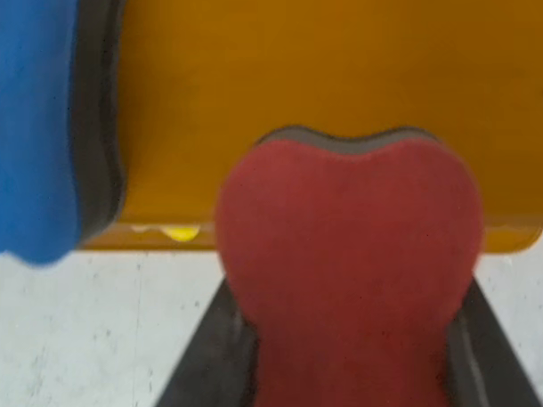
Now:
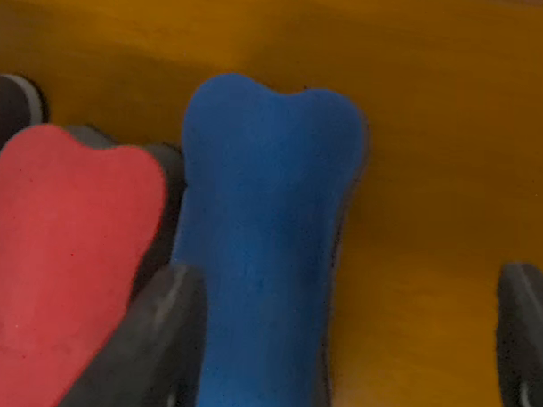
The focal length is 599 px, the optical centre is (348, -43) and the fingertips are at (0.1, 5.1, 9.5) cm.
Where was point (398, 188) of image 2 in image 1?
out of view
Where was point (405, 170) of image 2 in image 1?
out of view
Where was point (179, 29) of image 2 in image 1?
out of view
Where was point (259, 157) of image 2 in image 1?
out of view
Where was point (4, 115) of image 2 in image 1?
out of view
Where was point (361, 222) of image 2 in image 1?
[135, 25]
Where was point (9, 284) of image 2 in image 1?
out of view
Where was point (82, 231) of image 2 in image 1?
out of view
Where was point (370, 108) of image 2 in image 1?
out of view
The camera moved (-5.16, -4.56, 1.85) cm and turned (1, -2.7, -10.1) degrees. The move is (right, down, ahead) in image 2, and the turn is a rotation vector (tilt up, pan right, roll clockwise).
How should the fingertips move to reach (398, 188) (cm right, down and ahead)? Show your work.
Same point in image 1: out of view, so can't triangulate
Depth ≈ 13.5 cm
Right of the camera ≈ 1.1 cm
Down from the camera ≈ 4.8 cm
From the fingertips = (right, down, depth) - fingertips = (1.1, 4.8, 13.5) - (0.1, 5.1, 9.5) = (1.0, -0.3, 4.0) cm
Would closing now pinch that exact spot? no
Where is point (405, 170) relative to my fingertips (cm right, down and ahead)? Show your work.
Same point in image 1: out of view, so can't triangulate
Depth ≈ 13.5 cm
Right of the camera ≈ 1.3 cm
Down from the camera ≈ 4.5 cm
From the fingertips = (right, down, depth) - fingertips = (1.3, 4.5, 13.5) - (0.1, 5.1, 9.5) = (1.2, -0.6, 4.0) cm
Would closing now pinch that exact spot? no
